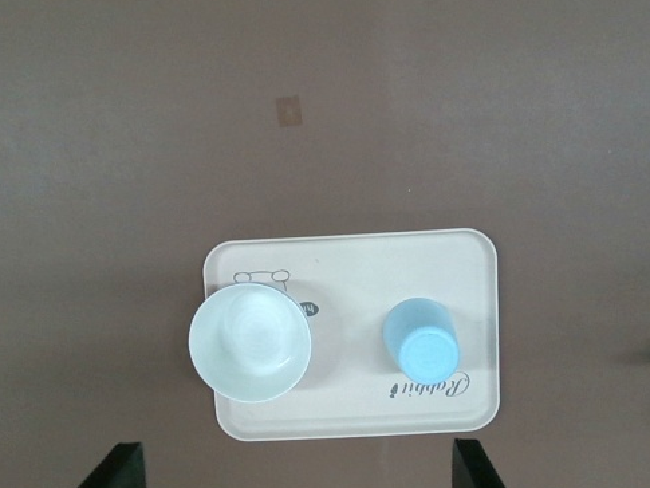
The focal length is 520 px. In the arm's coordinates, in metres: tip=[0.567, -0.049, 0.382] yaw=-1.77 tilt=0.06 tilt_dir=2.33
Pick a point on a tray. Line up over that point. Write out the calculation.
Tray: pixel (346, 280)
Where the gripper would land: (337, 262)
Error right in the picture: about 0.009 m
Error up in the picture: about -0.021 m
Picture right, in the arm's axes = (cos(yaw), sin(yaw)) = (cos(-1.77), sin(-1.77)) = (-0.198, -0.980)
Picture up, in the arm's axes = (-sin(yaw), cos(yaw)) = (0.980, -0.198)
Move = error right * picture right + error up * picture up = 0.009 * (-0.198, -0.980) + (-0.021) * (0.980, -0.198) = (-0.022, -0.005) m
Goal = tip + move = (0.567, -0.049) + (-0.022, -0.005) = (0.545, -0.054) m
Distance to move = sqrt((-0.022)^2 + (-0.005)^2) = 0.023 m
Already lined up (within 0.02 m)? 0.023 >= 0.02, so no
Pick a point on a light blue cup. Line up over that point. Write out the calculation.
Light blue cup: pixel (420, 338)
Where the gripper would land: (337, 262)
Error right in the picture: about 0.077 m
Error up in the picture: about -0.058 m
Picture right, in the arm's axes = (cos(yaw), sin(yaw)) = (cos(-1.77), sin(-1.77)) = (-0.198, -0.980)
Picture up, in the arm's axes = (-sin(yaw), cos(yaw)) = (0.980, -0.198)
Move = error right * picture right + error up * picture up = 0.077 * (-0.198, -0.980) + (-0.058) * (0.980, -0.198) = (-0.072, -0.064) m
Goal = tip + move = (0.567, -0.049) + (-0.072, -0.064) = (0.495, -0.113) m
Distance to move = sqrt((-0.072)^2 + (-0.064)^2) = 0.096 m
Already lined up (within 0.02 m)? 0.096 >= 0.02, so no
